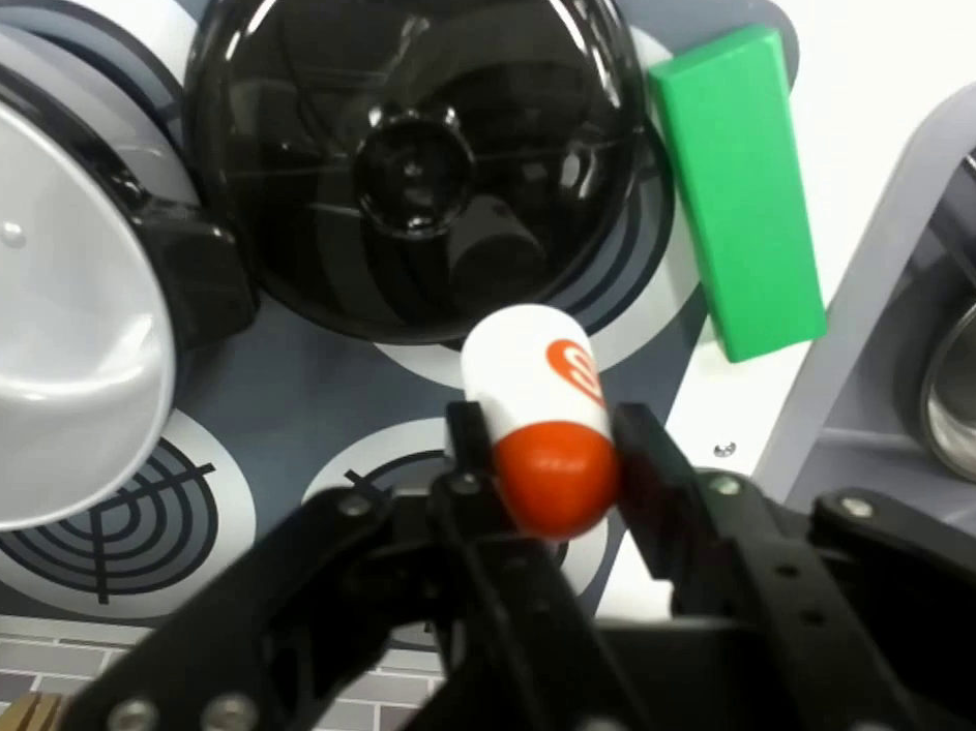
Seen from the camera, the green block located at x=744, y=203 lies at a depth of 20 centimeters.
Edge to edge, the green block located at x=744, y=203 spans 3 centimeters.
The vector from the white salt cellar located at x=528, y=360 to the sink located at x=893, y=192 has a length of 13 centimeters.
